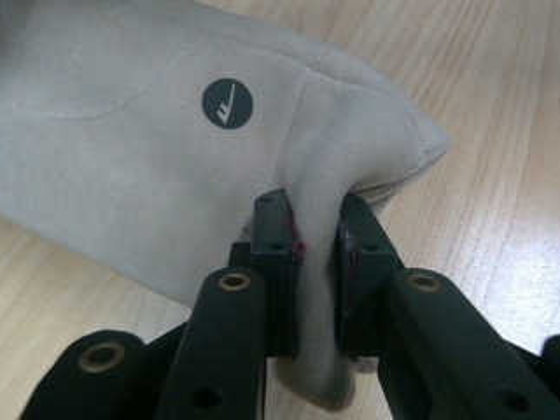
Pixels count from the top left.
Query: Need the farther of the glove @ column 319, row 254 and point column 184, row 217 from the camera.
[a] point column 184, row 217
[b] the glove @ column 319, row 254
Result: a
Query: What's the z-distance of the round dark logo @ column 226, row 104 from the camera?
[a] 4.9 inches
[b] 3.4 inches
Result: a
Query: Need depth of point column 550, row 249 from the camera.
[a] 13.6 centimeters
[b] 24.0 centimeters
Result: a
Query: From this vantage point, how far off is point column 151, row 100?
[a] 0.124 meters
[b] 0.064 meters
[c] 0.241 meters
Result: a
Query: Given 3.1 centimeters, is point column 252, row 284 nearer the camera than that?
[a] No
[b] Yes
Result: a
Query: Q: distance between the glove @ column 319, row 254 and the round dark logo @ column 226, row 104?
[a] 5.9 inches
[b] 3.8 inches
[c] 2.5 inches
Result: c
